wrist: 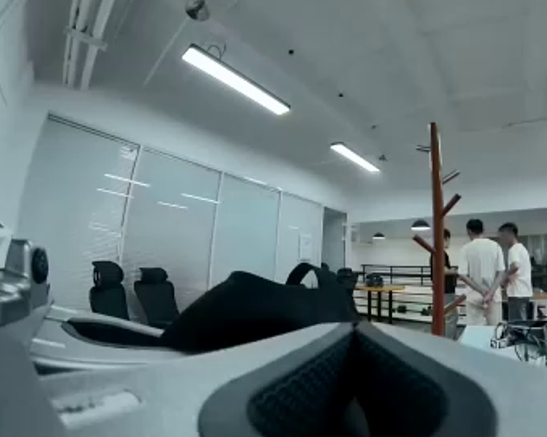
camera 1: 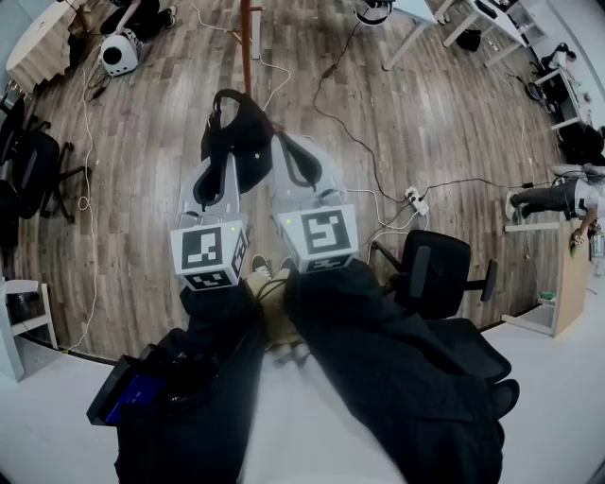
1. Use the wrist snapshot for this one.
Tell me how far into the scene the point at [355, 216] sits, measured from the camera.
5.32 m.
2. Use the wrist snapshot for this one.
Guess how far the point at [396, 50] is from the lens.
2.20 m.
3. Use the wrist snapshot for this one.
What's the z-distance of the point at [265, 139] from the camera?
3.97 m.
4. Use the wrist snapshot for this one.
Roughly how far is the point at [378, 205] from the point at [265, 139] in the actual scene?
2.82 m.
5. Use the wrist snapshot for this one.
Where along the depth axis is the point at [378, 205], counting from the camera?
4.97 m.
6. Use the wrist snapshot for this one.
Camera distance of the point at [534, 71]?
1.53 m.
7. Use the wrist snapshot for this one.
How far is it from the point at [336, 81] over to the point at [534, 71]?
2.72 m.
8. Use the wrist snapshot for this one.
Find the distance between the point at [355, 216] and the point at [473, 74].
3.78 m.
